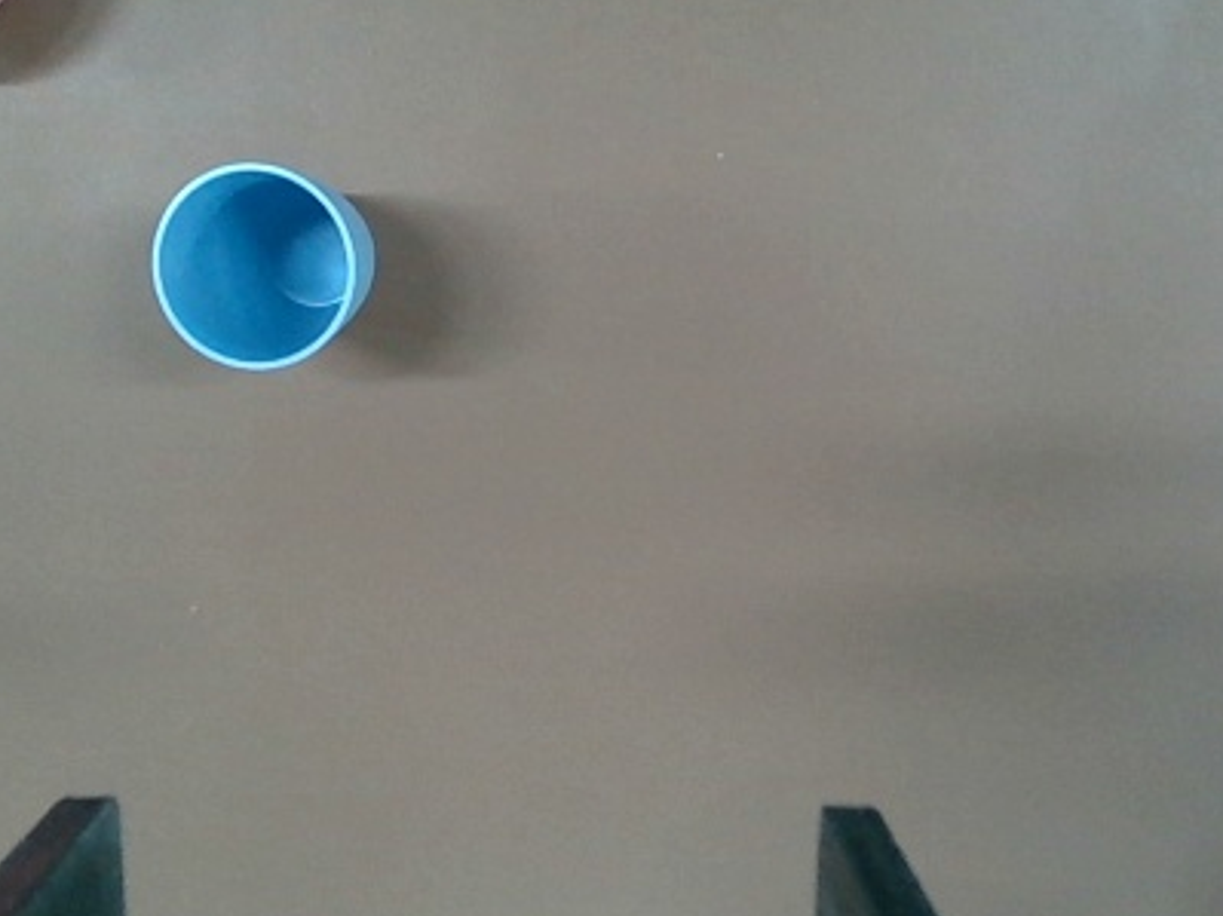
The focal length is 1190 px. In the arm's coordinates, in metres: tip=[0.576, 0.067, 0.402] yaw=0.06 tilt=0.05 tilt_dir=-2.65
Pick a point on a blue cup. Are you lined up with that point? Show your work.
Blue cup: at (262, 258)
Going straight down, the gripper lands at: (564, 413)
Error right in the picture ≈ -0.138 m
Error up in the picture ≈ 0.075 m
Picture right, in the arm's axes = (cos(yaw), sin(yaw)) = (cos(0.06), sin(0.06)) = (0.998, 0.060)
Picture up, in the arm's axes = (-sin(yaw), cos(yaw)) = (-0.060, 0.998)
Move = error right * picture right + error up * picture up = -0.138 * (0.998, 0.060) + 0.075 * (-0.060, 0.998) = (-0.142, 0.067) m
Target = tip + move = (0.576, 0.067) + (-0.142, 0.067) = (0.434, 0.134) m
Distance to move = sqrt((-0.142)^2 + 0.067^2) = 0.157 m
Lined up (within 0.02 m)? 0.157 >= 0.02, so no
